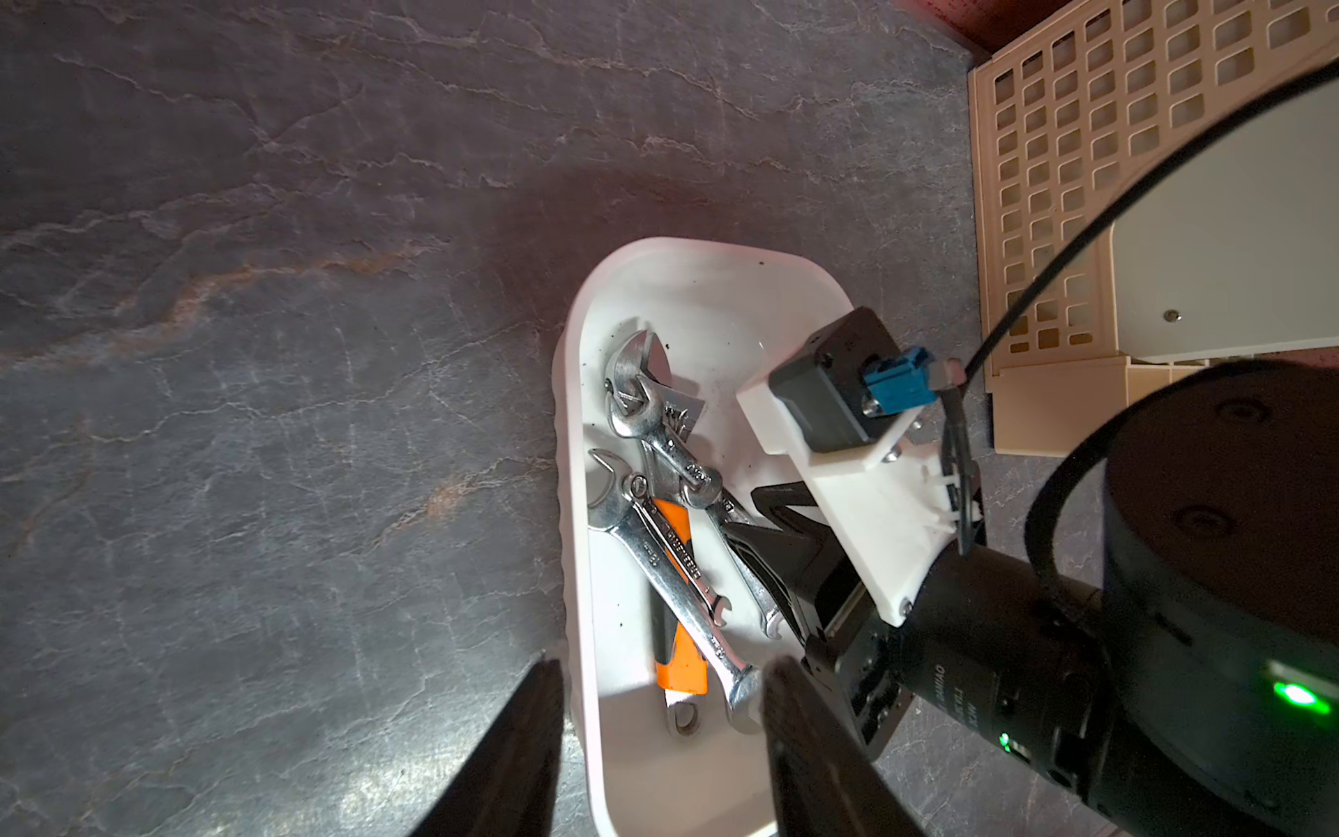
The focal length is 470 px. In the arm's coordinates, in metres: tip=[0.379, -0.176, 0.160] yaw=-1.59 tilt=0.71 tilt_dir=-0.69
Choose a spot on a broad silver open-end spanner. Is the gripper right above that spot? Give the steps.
Broad silver open-end spanner: pixel (616, 518)
Going straight down, the gripper lands at: (517, 548)
Gap right in the picture ~ 0.043 m
Gap up in the picture ~ 0.012 m
Picture right, in the arm's axes = (cos(yaw), sin(yaw)) = (cos(-1.59), sin(-1.59)) = (-0.019, -1.000)
Picture up, in the arm's axes = (-sin(yaw), cos(yaw)) = (1.000, -0.019)
Move = gap right * picture right + gap up * picture up = 0.043 * (-0.019, -1.000) + 0.012 * (1.000, -0.019) = (0.011, -0.043) m
Target = tip + move = (0.379, -0.176) + (0.011, -0.043) = (0.390, -0.219) m
Distance to move = sqrt(0.011**2 + (-0.043)**2) = 0.044 m
Lined up (within 0.02 m)? 0.044 >= 0.02, so no
